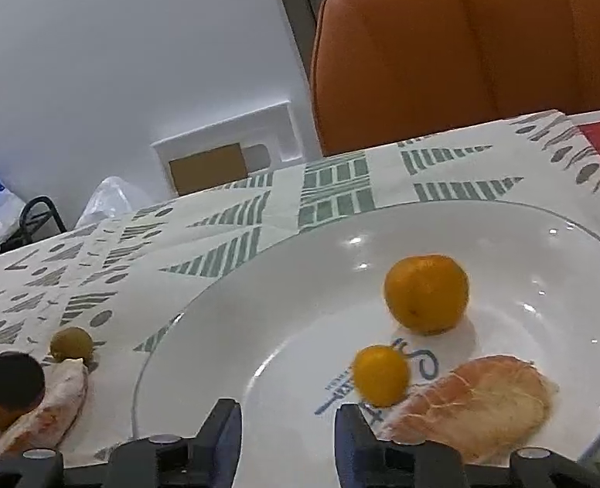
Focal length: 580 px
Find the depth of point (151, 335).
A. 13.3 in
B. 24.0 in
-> A. 13.3 in
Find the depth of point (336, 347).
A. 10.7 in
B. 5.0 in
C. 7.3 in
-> A. 10.7 in
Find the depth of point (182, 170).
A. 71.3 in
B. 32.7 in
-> A. 71.3 in
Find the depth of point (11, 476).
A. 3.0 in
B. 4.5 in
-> A. 3.0 in
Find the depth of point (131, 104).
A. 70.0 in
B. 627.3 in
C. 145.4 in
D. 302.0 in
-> A. 70.0 in
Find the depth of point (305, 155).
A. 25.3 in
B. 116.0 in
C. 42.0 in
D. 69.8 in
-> D. 69.8 in
